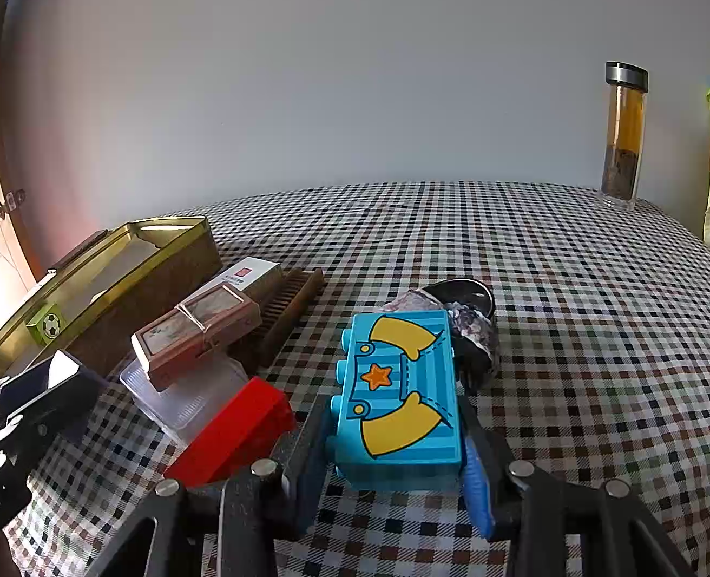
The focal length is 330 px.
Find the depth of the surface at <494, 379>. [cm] 15.7 centimeters
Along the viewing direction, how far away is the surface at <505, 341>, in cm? 17.8 centimeters
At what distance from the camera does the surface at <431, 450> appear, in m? 0.084 meters
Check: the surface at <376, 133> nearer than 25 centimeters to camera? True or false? false
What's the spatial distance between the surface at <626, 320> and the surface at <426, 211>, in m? 0.240 meters
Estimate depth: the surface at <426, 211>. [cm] 35.9 centimeters
